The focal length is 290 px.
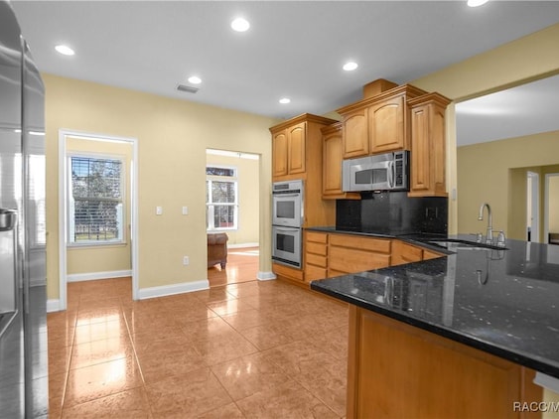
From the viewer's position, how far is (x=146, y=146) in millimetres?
3742

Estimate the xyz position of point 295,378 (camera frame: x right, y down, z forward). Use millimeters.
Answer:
(107, 1177, 1997)

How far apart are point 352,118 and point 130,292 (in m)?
3.82

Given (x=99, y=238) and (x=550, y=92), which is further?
(x=99, y=238)

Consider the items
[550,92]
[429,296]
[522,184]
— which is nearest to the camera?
[429,296]

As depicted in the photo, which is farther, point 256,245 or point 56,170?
point 256,245

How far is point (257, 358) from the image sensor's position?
2.25 meters

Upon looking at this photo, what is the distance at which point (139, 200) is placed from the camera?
146 inches

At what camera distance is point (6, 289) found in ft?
2.41

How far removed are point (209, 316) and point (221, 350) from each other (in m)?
0.81

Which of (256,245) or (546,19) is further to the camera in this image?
(256,245)

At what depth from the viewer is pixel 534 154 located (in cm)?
601

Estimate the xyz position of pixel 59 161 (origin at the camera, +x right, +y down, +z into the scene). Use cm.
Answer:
(-255, -56, 322)

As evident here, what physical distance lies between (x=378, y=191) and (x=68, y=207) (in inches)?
191

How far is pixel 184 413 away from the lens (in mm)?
1641

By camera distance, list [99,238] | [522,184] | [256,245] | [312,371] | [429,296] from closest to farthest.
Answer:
[429,296]
[312,371]
[99,238]
[522,184]
[256,245]

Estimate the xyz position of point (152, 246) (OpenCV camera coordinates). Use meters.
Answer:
(-1.72, 0.50, 3.79)

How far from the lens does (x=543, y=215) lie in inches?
271

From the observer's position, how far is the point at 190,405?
5.60 feet

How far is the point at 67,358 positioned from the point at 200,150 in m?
2.88

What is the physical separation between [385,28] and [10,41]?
257cm

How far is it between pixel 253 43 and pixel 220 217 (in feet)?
19.8

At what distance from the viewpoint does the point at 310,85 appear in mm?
3608
